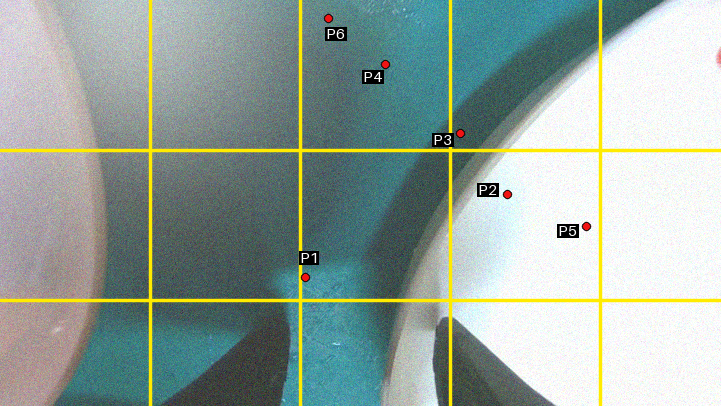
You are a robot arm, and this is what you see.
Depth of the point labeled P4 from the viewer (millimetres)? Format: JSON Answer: {"estimate_mm": 75}
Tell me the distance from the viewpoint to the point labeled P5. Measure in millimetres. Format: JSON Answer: {"estimate_mm": 96}
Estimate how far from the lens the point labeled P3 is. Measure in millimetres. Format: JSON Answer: {"estimate_mm": 81}
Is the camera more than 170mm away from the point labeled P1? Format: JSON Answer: {"estimate": false}
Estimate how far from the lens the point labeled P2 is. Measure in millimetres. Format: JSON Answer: {"estimate_mm": 87}
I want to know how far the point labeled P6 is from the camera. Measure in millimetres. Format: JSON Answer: {"estimate_mm": 72}
